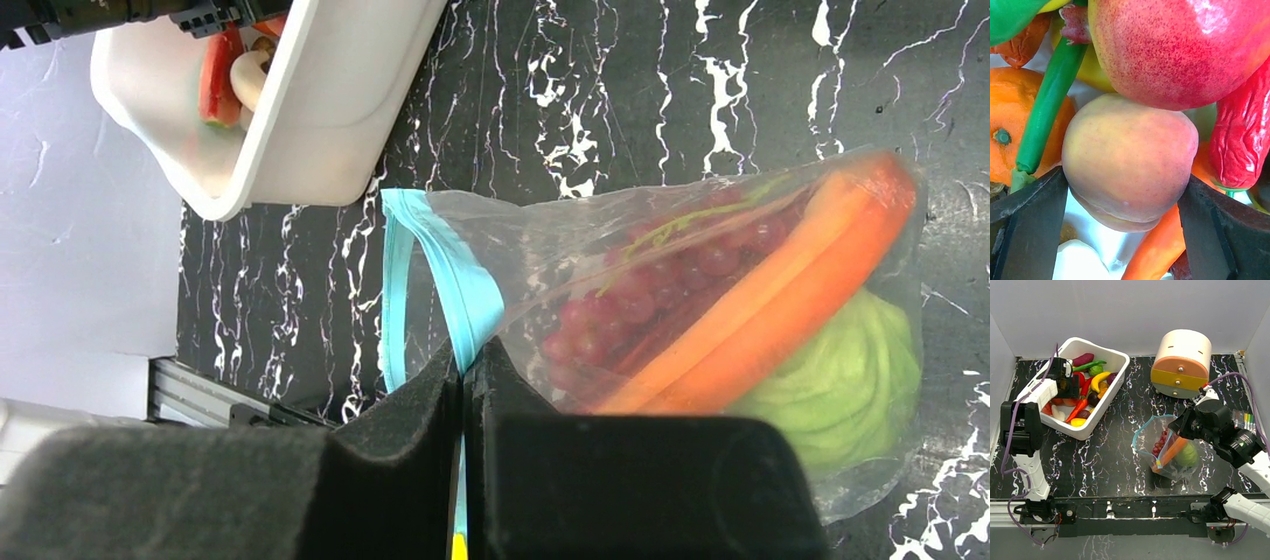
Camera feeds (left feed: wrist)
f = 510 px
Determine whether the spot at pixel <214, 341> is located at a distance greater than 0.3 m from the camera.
Yep
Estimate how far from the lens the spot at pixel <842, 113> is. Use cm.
28.8 cm
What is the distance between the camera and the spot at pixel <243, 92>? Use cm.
51.8 cm
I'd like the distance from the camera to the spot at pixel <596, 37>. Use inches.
14.6 in
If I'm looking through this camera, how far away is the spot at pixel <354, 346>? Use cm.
51.3 cm
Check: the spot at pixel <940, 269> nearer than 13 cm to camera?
Nope
